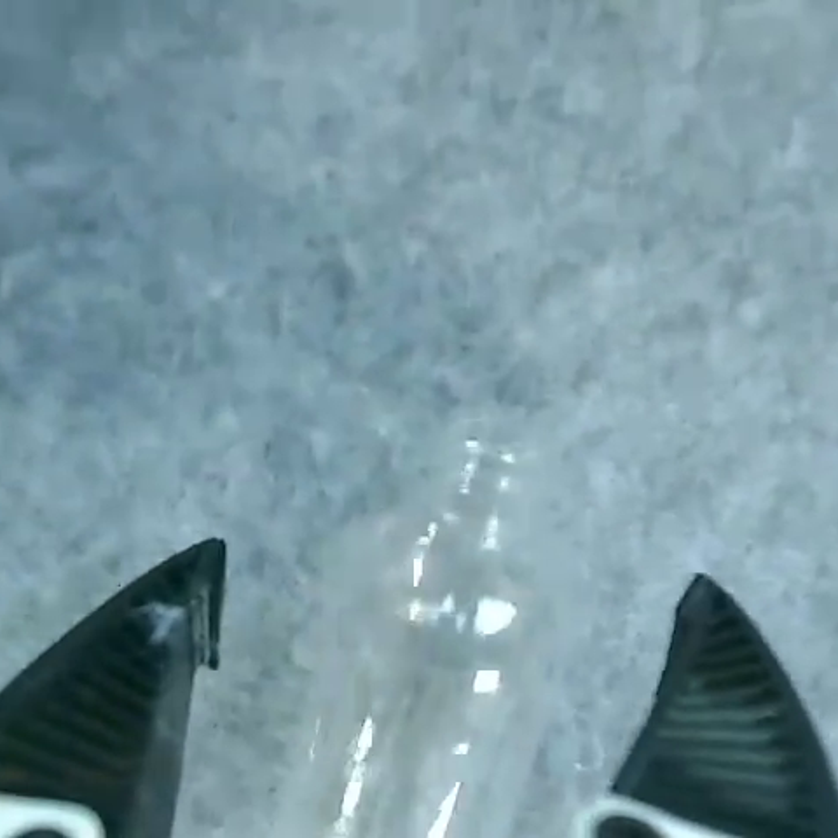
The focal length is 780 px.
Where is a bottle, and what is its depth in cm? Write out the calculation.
Position in the image: (430, 702)
Edges: (318, 627), (546, 668)
Span in pixels = sqrt((546 - 318)^2 + (668 - 627)^2) = 232 px
Physical span ≈ 4.8 cm
Depth = focal length * physical span / span in pixels = 780 * 4.8 / 232 = 16.1 cm
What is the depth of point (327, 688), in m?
0.164
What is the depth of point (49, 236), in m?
0.133
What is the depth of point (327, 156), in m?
0.130
